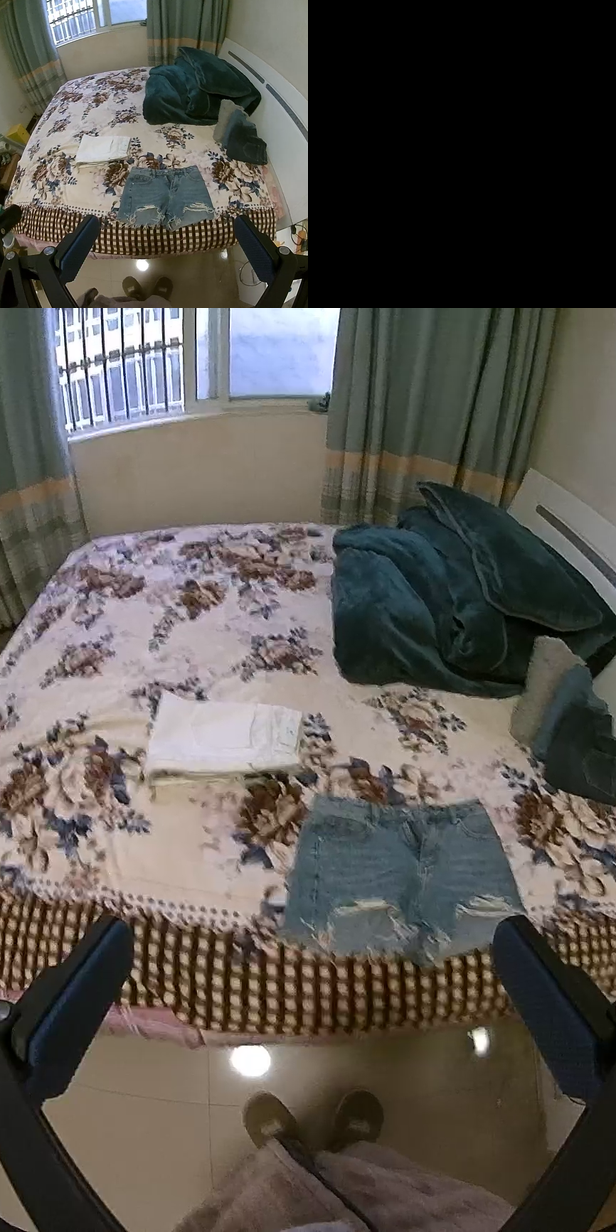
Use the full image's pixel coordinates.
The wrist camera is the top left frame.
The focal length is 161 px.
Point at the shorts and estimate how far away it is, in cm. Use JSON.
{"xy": [166, 198], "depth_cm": 79.7}
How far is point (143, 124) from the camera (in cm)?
109.5
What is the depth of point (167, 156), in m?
0.95
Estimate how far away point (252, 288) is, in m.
0.76
